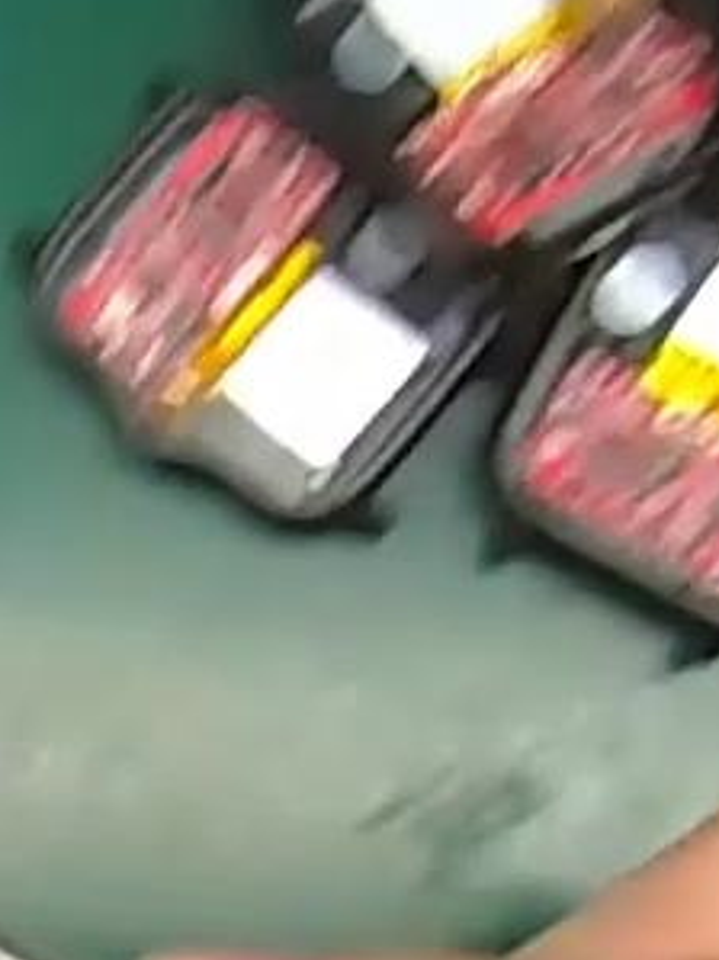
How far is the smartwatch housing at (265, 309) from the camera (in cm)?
20.8
